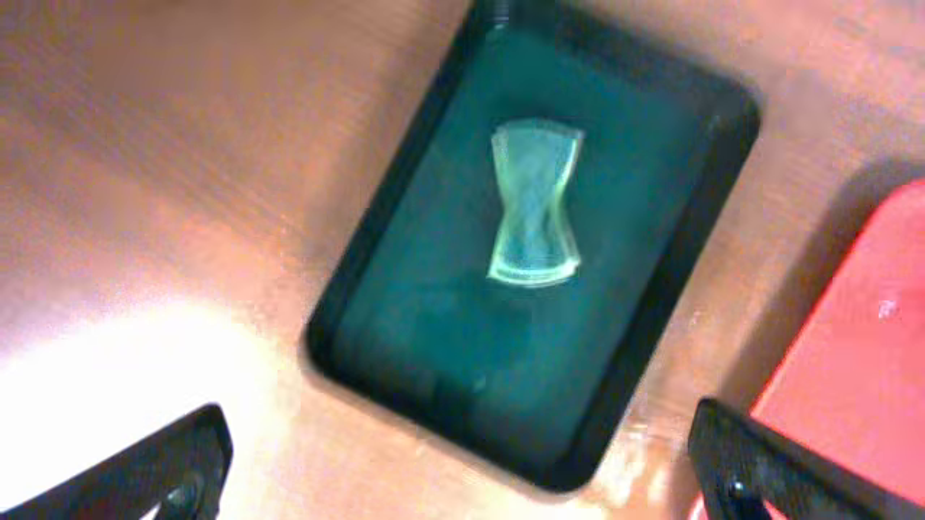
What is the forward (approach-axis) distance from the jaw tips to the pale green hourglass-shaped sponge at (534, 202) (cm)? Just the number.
20.3
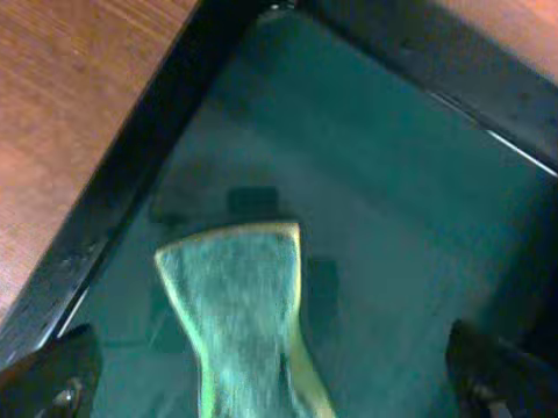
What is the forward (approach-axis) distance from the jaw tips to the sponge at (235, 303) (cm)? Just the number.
3.2
